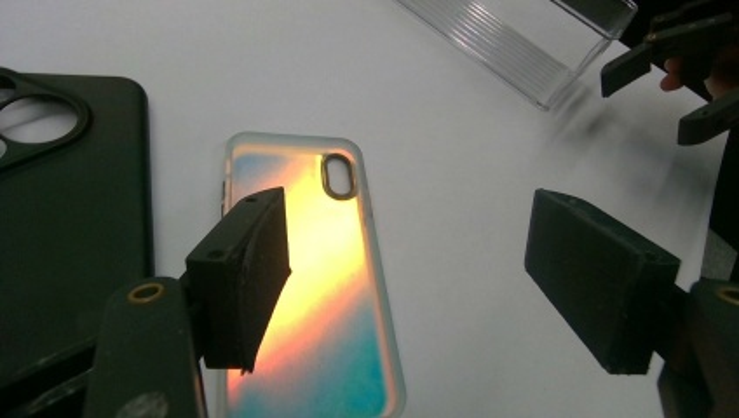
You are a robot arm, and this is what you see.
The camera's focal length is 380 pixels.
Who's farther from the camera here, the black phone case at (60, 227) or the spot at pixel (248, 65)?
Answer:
The spot at pixel (248, 65).
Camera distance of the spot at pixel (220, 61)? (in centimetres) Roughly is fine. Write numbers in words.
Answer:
Twenty-four centimetres.
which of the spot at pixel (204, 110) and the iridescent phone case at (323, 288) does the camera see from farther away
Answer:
The spot at pixel (204, 110).
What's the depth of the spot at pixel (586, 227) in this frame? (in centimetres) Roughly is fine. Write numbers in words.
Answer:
Eight centimetres.
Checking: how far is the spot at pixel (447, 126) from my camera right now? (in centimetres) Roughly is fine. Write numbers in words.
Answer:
Twenty-seven centimetres.
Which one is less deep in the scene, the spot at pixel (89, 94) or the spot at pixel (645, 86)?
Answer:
The spot at pixel (89, 94).
